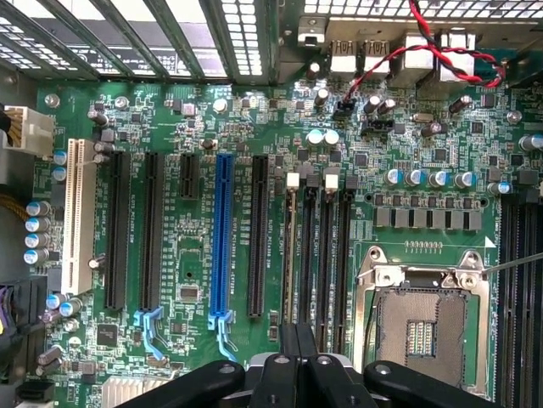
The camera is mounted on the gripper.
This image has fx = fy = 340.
Could you estimate how far the open processor socket at (428,320) is from the camera (centimeters)?
19.2 centimetres
does the camera sit more than 10 centimetres from point (164,142)
Yes
I'd like the distance from the camera to the thin strip at (288,256). Measure in centimeters.
19.4 centimetres
